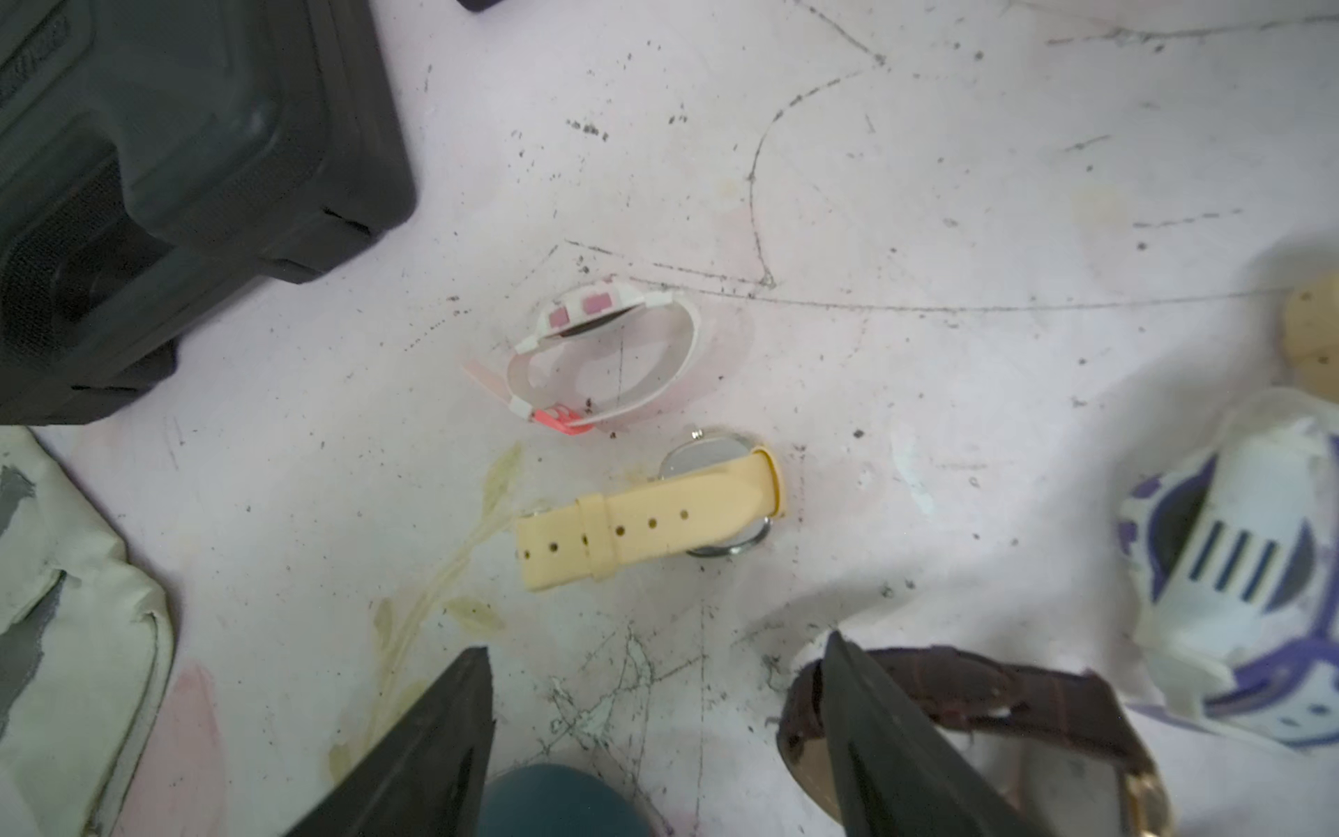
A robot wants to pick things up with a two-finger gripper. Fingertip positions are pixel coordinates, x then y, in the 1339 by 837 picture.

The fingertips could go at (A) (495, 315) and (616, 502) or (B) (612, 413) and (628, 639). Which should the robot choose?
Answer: B

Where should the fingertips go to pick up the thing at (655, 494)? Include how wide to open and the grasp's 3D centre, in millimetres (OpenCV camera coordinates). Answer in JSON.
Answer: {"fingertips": [[649, 435], [686, 592]], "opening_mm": 38, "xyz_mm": [2, 25, 121]}

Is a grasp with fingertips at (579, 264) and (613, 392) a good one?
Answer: Yes

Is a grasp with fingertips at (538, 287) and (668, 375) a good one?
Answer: Yes

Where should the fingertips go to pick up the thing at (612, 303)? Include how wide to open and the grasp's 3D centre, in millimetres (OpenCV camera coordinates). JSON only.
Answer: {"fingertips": [[593, 281], [614, 368]], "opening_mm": 30, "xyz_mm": [-19, -26, 159]}

